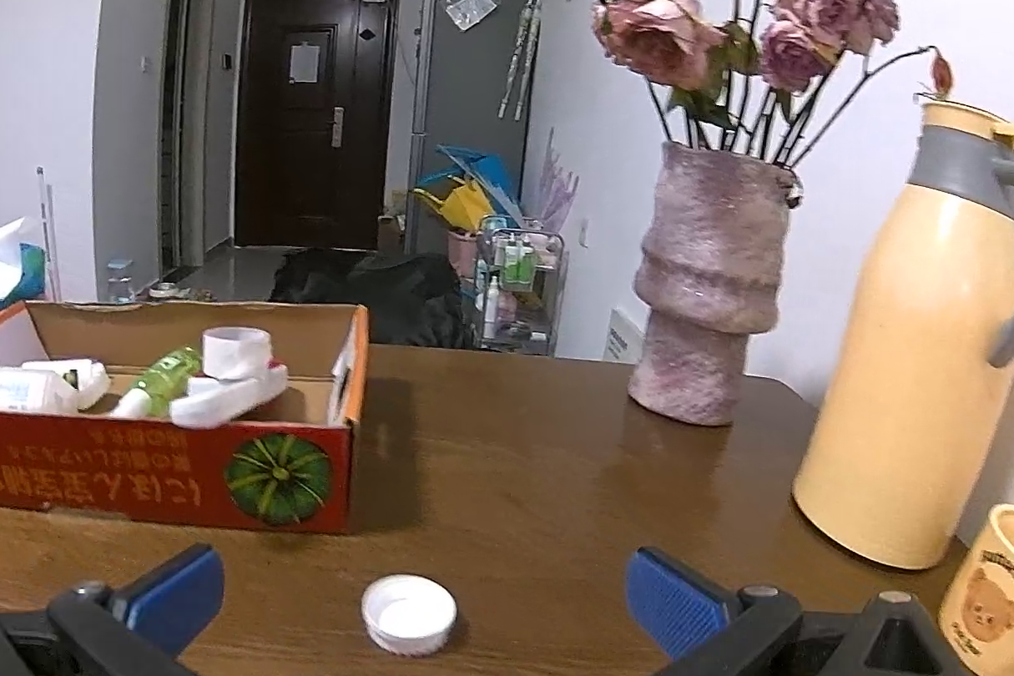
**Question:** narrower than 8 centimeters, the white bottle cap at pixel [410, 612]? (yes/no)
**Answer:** Yes

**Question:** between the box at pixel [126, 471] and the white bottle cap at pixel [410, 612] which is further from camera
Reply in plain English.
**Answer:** Seen from the camera, of the box at pixel [126, 471] and the white bottle cap at pixel [410, 612] the further one is the box.

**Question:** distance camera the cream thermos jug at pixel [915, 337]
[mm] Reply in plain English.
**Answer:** From the lens, the cream thermos jug at pixel [915, 337] is about 297 millimeters away.

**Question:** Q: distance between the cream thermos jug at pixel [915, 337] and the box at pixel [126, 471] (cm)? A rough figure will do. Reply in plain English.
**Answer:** The vector from the cream thermos jug at pixel [915, 337] to the box at pixel [126, 471] has a length of 48 centimeters.

